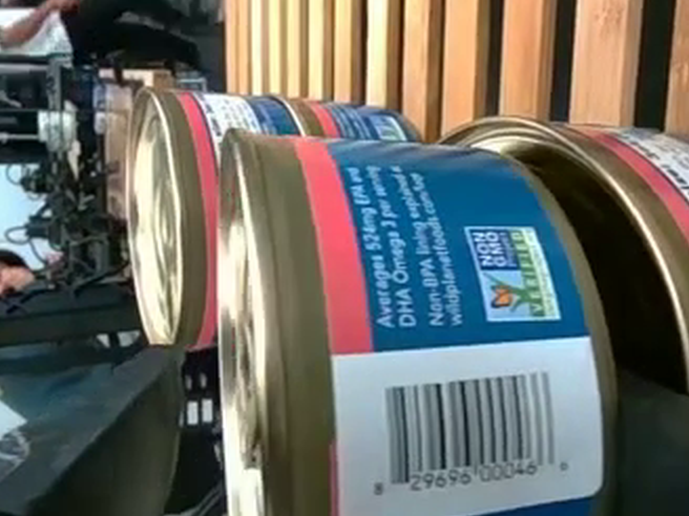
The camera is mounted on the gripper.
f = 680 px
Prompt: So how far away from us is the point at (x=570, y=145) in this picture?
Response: 115 mm.

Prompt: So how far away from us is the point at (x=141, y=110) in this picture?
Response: 223 mm.

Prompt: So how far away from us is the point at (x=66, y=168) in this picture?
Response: 2203 mm.

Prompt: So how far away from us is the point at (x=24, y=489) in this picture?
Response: 60 mm.

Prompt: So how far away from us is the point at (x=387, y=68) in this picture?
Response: 250 mm.

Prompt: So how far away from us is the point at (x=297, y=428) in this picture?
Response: 75 mm.

